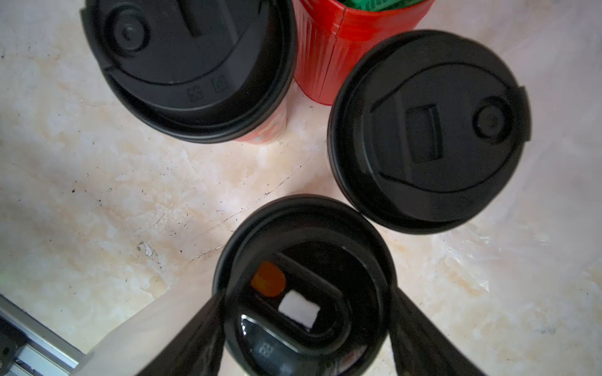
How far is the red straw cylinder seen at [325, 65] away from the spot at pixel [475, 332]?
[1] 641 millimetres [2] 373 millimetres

[2]

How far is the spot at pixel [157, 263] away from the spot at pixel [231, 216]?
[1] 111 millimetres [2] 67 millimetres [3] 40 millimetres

[1]

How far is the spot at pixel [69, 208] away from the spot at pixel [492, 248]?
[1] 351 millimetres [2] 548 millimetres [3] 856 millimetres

[2]

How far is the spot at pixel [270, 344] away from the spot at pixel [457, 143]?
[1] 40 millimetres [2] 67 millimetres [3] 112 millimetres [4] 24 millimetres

[3]

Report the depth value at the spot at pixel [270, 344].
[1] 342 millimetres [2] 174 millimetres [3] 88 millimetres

[3]

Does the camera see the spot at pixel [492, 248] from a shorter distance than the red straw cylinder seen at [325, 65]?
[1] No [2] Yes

[1]

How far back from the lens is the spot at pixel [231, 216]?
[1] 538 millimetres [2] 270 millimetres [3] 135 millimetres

[2]

